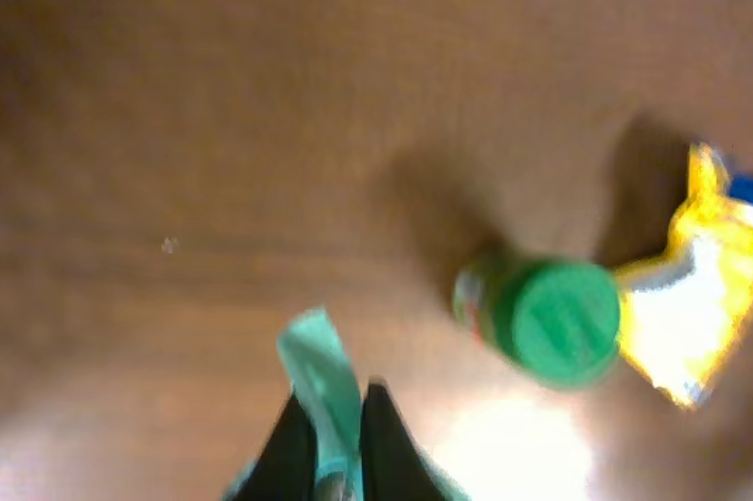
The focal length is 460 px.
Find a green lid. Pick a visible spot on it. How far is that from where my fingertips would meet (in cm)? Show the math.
Where the fingertips would meet: pixel (340, 410), depth ≈ 9.5 cm
Green lid: pixel (558, 306), depth ≈ 22.4 cm
Ahead = object depth - fingertip depth = 22.4 - 9.5 = 12.9 cm
Right of the fingertips ≈ 10.6 cm
Down from the fingertips ≈ -0.5 cm
Distance = √(ahead² + right² + down²) = √(12.9² + 10.6² + (-0.5)²) = 16.7 cm
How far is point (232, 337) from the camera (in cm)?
28.4
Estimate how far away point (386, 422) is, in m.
0.077
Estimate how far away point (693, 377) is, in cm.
32.2
